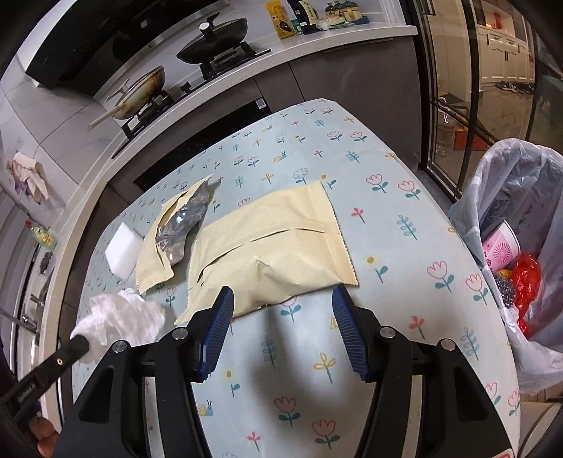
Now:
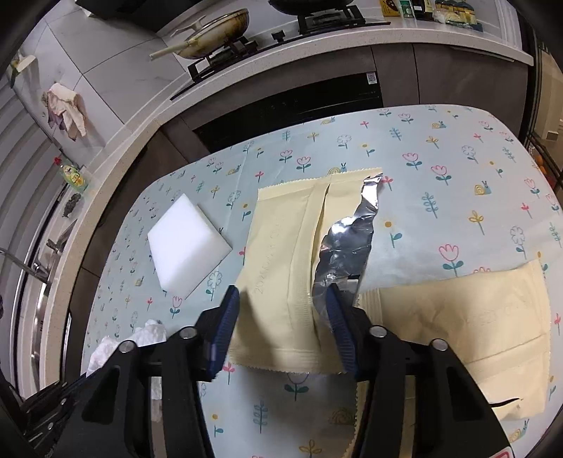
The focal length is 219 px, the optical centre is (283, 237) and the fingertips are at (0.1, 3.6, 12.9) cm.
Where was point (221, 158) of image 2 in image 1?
[146, 196]
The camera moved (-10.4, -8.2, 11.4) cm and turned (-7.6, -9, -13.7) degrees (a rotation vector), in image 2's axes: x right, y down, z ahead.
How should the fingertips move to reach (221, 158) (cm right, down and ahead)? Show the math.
Match in image 1: (146, 196)
Lens distortion: too large to triangulate
Depth ≈ 30.1 cm
Right of the camera ≈ -9.1 cm
Down from the camera ≈ -11.7 cm
From the fingertips = (right, down, depth) - fingertips = (-9.1, -11.7, 30.1) - (0.1, 3.6, 12.9) = (-9.2, -15.3, 17.2) cm
Would the fingertips close on that exact spot? no
